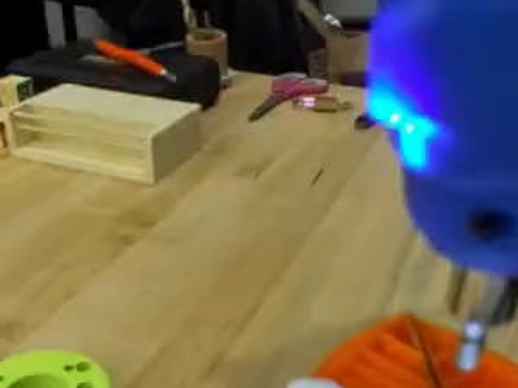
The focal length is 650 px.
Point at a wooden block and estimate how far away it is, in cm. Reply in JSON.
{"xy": [116, 134], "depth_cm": 67.6}
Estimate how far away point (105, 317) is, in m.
0.48
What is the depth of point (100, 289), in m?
0.51
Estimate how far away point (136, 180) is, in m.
0.68
